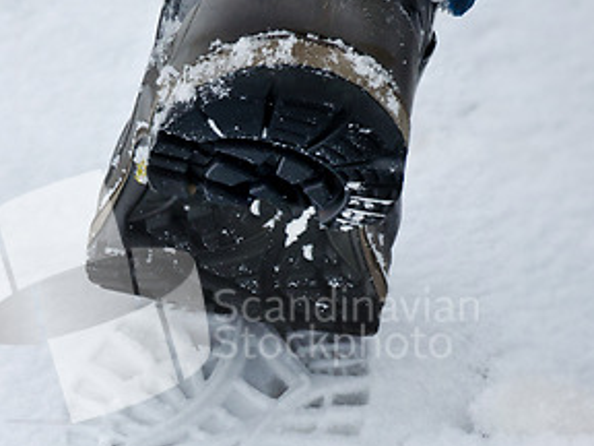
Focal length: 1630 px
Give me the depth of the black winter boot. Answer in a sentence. I'd estimate 57.7 cm.
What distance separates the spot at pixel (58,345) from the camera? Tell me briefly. About 69.6 cm.
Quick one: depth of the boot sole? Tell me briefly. Roughly 60.2 cm from the viewpoint.
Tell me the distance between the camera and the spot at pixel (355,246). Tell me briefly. Close to 64.8 cm.
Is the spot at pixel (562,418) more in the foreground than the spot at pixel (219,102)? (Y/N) N
